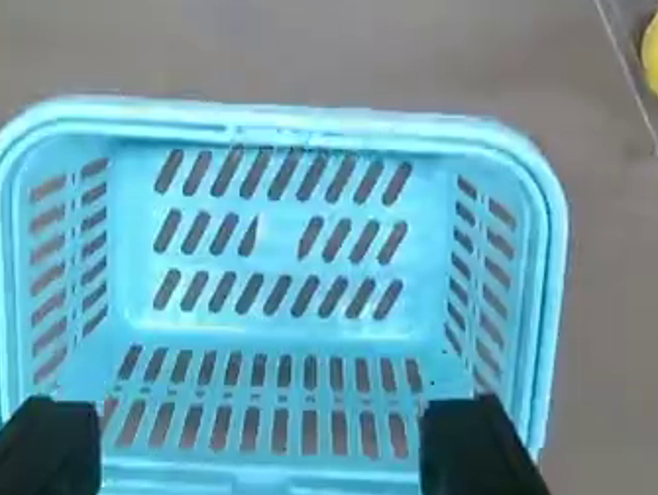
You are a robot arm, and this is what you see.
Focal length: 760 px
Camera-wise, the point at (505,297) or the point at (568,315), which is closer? the point at (505,297)
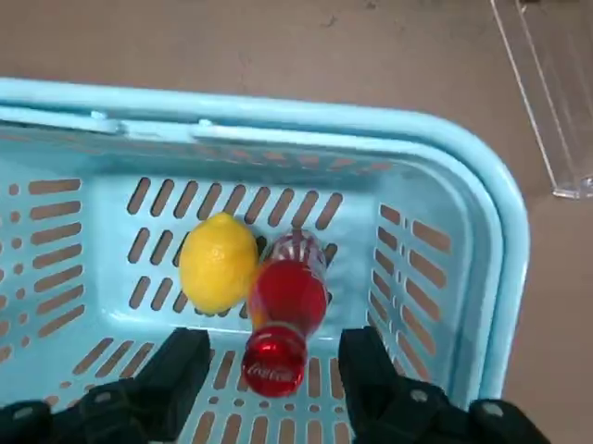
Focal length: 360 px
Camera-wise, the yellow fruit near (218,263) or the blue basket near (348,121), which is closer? the blue basket
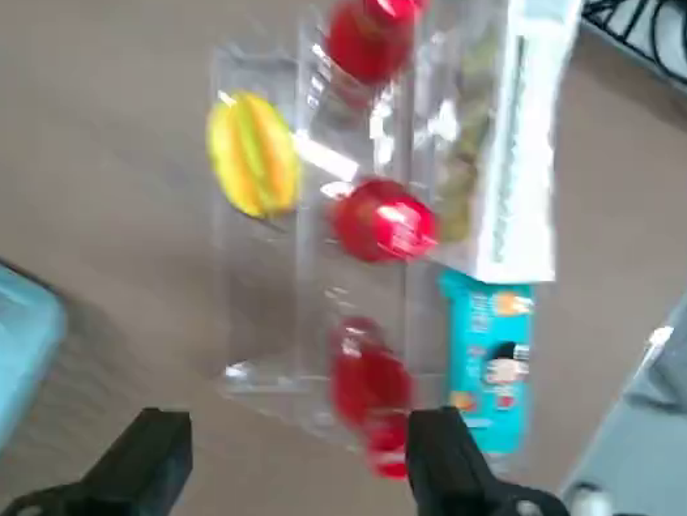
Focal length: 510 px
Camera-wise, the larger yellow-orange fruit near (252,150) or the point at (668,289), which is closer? the larger yellow-orange fruit near (252,150)
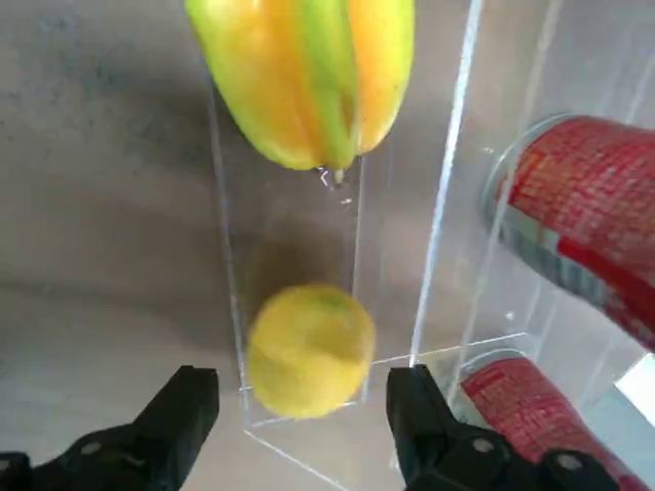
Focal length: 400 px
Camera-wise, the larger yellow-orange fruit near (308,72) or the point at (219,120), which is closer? the larger yellow-orange fruit near (308,72)
